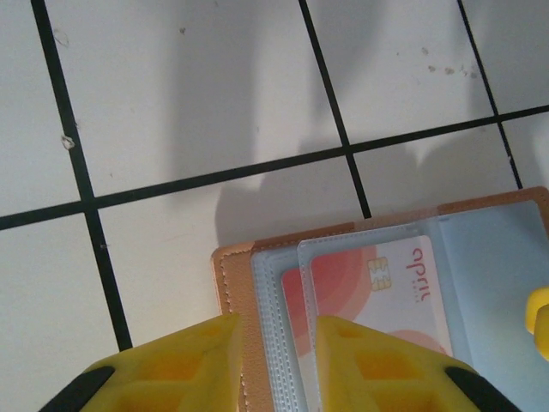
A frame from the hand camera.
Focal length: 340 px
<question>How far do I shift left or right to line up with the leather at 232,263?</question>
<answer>1.6 cm to the left</answer>
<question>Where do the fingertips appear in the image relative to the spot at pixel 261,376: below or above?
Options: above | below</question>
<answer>above</answer>
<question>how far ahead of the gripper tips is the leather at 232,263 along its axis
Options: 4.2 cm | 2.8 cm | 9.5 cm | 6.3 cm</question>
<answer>2.8 cm</answer>
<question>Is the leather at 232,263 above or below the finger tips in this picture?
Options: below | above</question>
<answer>above</answer>
